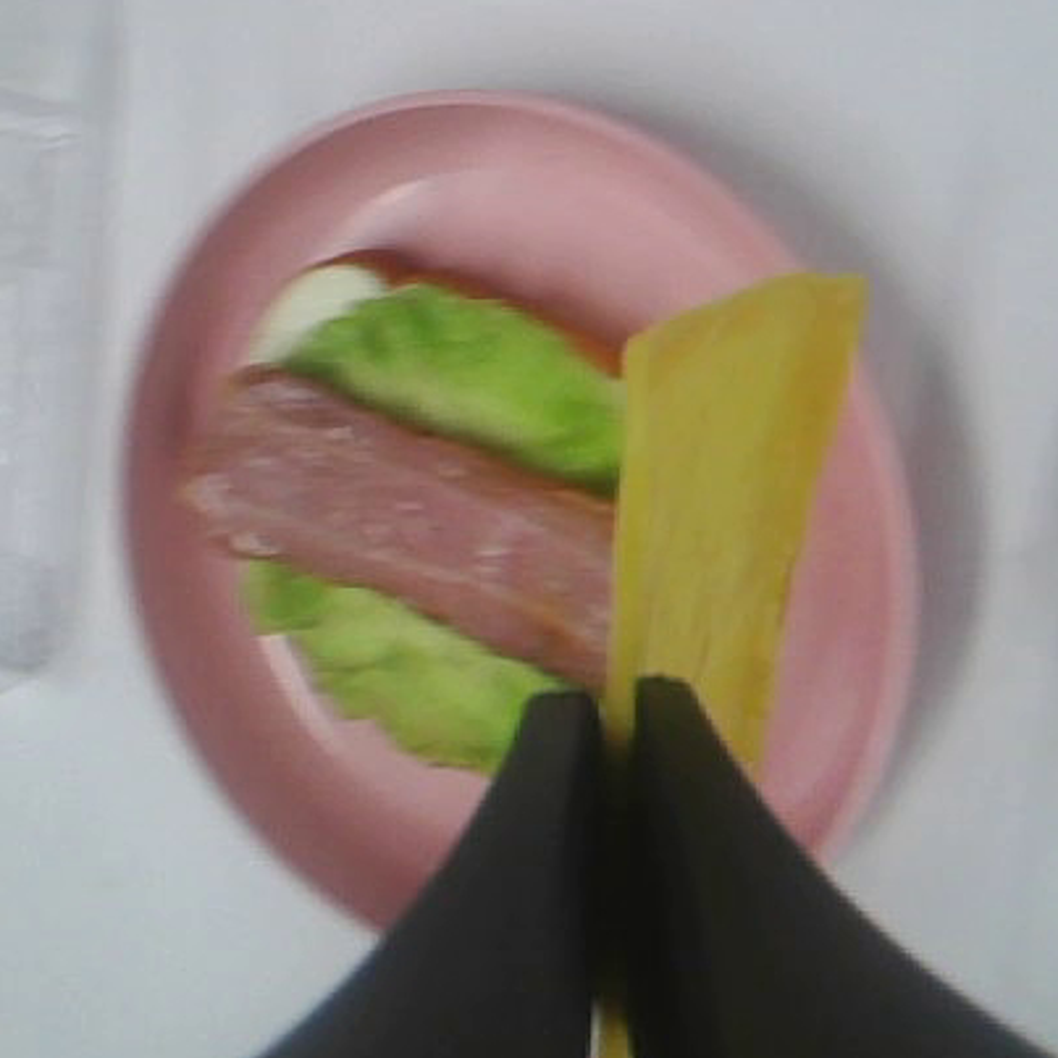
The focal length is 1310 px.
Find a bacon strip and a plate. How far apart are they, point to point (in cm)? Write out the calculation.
Bacon strip: pixel (313, 481), depth ≈ 31.7 cm
Plate: pixel (542, 198), depth ≈ 31.4 cm
Gap in the image plane ≈ 8.8 cm
Depth gap = 31.7 - 31.4 = 0.3 cm
Straight-line distance = sqrt(gap in the image plane^2 + depth gap^2) = sqrt(8.8^2 + 0.3^2) = 8.8 cm
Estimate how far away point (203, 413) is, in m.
0.347
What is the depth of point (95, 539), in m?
0.386
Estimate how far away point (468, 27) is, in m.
0.329
